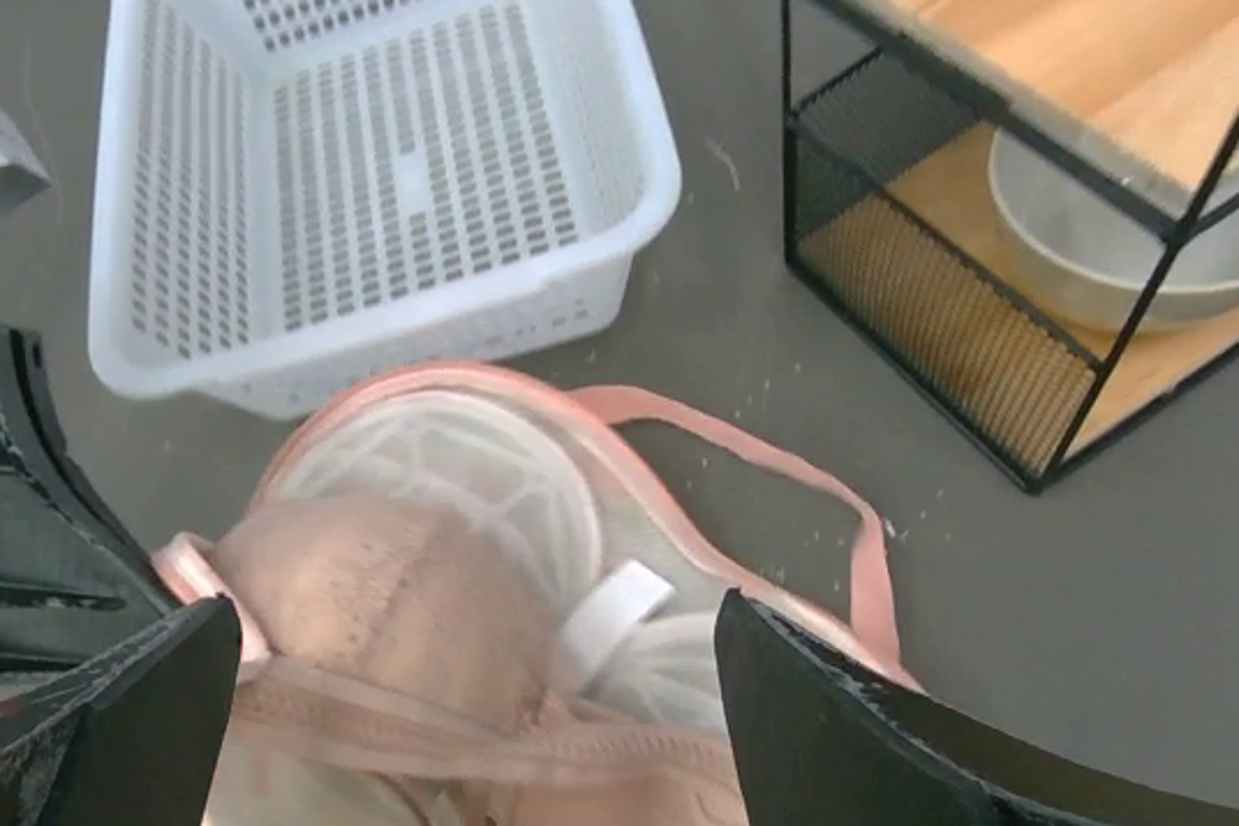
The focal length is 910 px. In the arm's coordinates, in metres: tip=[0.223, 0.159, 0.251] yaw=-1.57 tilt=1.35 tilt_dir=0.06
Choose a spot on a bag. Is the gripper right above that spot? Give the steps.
Bag: pixel (477, 824)
Where the gripper would land: (641, 804)
Error right in the image ≈ -0.059 m
Error up in the image ≈ -0.008 m
Image right, in the arm's axes = (cos(yaw), sin(yaw)) = (cos(-1.57), sin(-1.57)) = (0.001, -1.000)
Image up, in the arm's axes = (-sin(yaw), cos(yaw)) = (1.000, 0.001)
Move = error right × image right + error up × image up = -0.059 × (0.001, -1.000) + (-0.008) × (1.000, 0.001) = (-0.008, 0.059) m
Target = tip + move = (0.223, 0.159) + (-0.008, 0.059) = (0.215, 0.218) m
Length of the move = √((-0.008)² + 0.059²) = 0.060 m
Lined up (within 0.02 m)? 0.060 ≥ 0.02, so no
